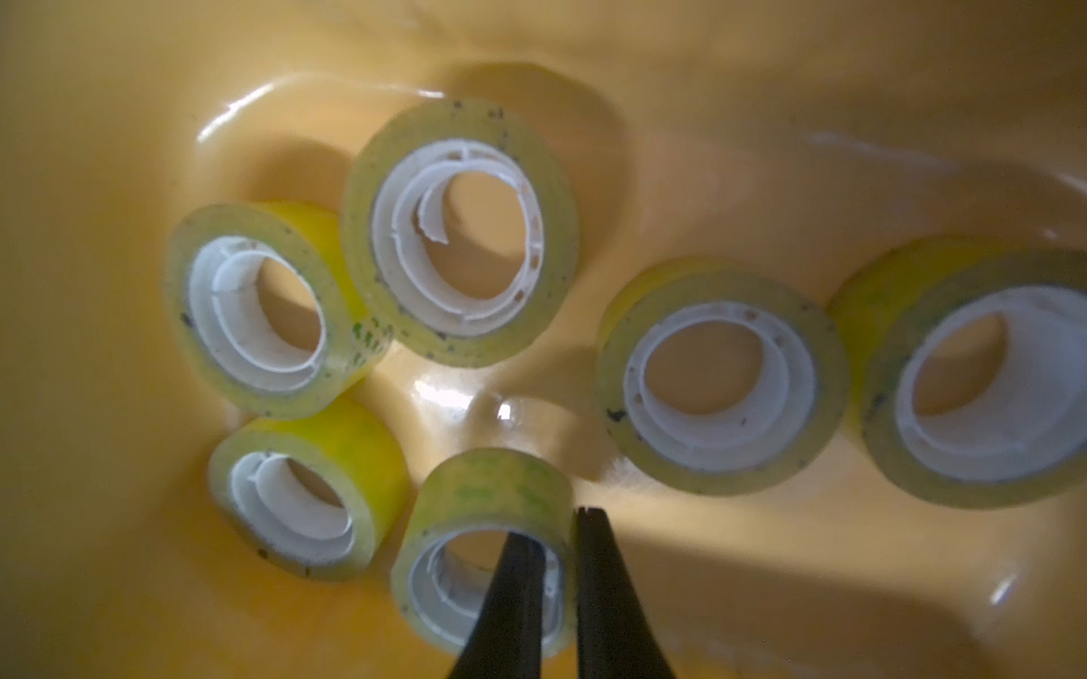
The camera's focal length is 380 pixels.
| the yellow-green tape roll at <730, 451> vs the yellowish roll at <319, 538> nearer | yellow-green tape roll |
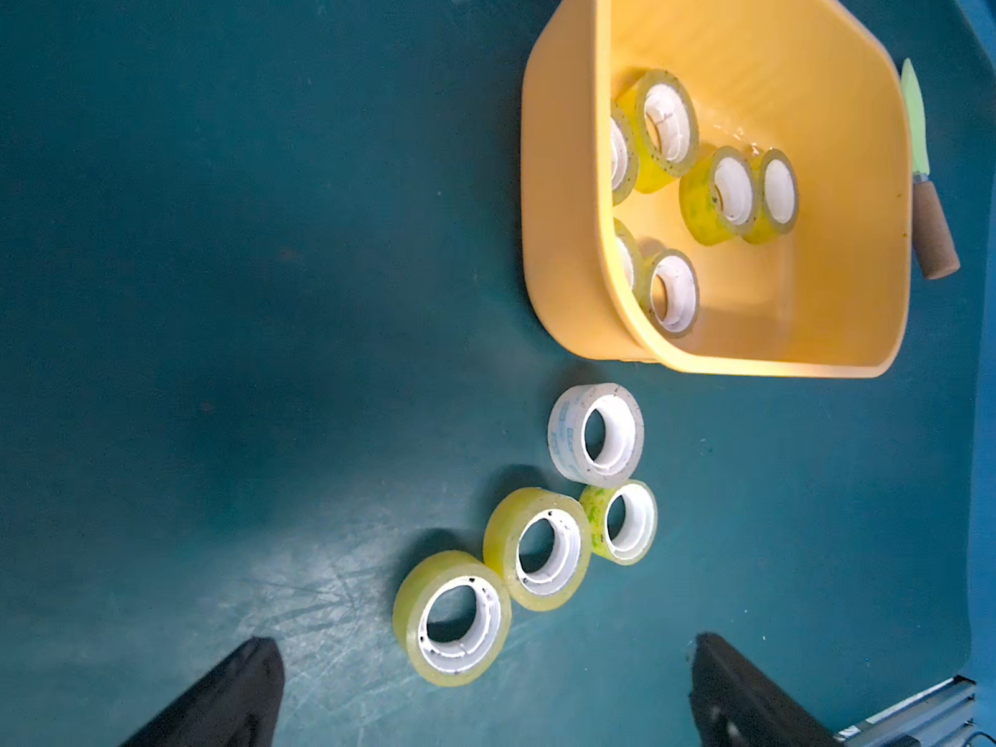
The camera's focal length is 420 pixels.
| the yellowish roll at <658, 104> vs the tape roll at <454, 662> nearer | tape roll |
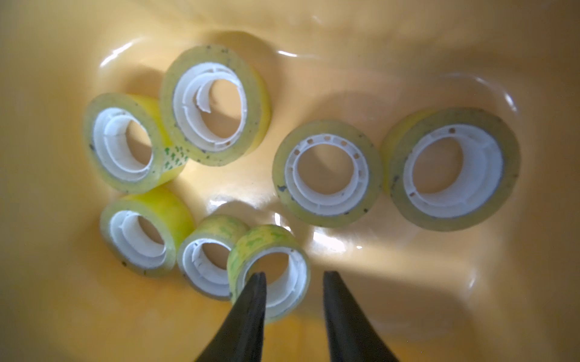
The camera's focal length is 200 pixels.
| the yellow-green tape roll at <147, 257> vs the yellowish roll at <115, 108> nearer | yellowish roll |
